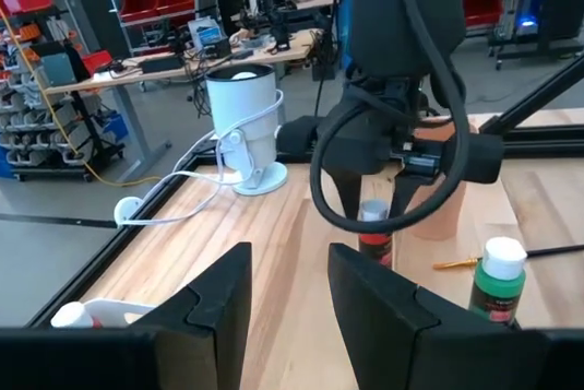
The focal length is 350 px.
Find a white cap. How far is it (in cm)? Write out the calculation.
Position in the image: (504, 257)
Endpoints: (500, 278), (508, 239)
Apparent size = √((508 - 500)² + (278 - 239)²) = 40 px
Real size ≈ 3.1 cm
Distance = focal length × real size / apparent size = 350 × 3.1 / 40 = 27.1 cm
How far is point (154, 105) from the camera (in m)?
4.37
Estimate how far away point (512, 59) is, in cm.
336.0
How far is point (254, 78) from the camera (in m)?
0.50
